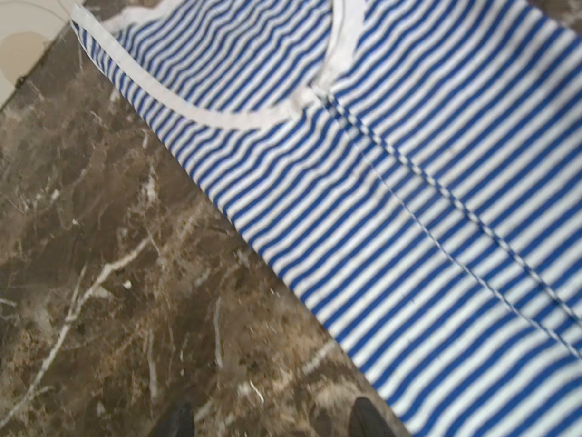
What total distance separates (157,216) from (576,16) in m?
0.281

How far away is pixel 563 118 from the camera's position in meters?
0.184

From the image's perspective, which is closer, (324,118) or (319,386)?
(319,386)

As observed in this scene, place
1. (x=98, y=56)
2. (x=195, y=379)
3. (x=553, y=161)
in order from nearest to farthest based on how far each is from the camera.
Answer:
(x=553, y=161), (x=195, y=379), (x=98, y=56)

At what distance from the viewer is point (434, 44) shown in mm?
208

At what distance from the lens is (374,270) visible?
0.188 m

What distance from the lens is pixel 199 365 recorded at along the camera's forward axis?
0.203 meters

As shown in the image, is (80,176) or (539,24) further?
(80,176)

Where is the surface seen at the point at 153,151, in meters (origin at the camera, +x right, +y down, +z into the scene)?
(-0.107, -0.048, 0.243)

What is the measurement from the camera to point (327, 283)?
192 millimetres

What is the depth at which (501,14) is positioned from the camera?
198mm

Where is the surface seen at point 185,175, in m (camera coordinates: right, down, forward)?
(-0.079, -0.029, 0.233)

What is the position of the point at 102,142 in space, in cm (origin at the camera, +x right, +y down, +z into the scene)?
(-15.5, -5.8, 25.6)

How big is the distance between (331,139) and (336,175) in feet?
0.077

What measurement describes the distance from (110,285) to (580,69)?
317 millimetres

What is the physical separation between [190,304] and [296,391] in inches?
3.41

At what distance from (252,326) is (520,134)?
0.612 ft

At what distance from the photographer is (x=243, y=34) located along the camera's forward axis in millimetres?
242

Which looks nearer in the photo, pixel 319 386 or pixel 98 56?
pixel 319 386

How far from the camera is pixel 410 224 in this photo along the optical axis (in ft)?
0.620

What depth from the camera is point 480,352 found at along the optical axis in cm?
17.1

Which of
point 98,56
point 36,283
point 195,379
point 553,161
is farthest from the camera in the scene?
point 98,56

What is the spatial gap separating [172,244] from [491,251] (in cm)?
19.8
